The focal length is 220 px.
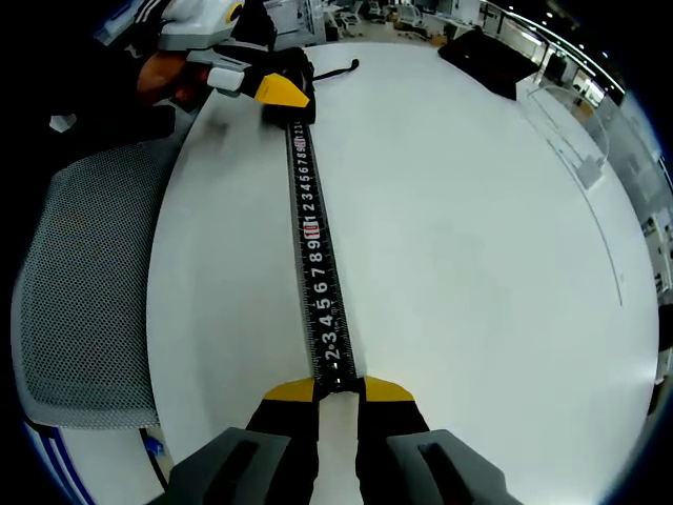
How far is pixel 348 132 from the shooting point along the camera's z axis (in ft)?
0.640

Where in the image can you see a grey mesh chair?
(84,285)

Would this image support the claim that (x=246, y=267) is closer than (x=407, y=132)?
Yes

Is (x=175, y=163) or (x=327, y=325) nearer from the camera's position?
(x=327, y=325)

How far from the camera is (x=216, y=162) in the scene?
196 millimetres

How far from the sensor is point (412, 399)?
7.9 cm

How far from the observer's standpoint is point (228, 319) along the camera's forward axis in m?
0.142

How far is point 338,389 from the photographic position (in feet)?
0.338

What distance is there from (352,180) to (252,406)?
0.188 meters

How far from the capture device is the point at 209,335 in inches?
5.47

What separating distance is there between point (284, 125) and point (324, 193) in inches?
4.34

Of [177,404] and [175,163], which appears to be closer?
[177,404]

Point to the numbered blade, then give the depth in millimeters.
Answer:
(313, 253), 132 millimeters

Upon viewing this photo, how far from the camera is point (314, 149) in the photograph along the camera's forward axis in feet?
0.618

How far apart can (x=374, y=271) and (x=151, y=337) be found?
19.8 cm

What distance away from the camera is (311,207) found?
143 millimetres

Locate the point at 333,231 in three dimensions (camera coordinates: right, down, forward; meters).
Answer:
(-0.003, -0.026, 0.159)

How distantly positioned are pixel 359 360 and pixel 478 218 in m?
0.148

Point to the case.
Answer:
(302,69)

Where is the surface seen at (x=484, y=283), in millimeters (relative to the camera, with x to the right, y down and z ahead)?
(109, 11, 141)
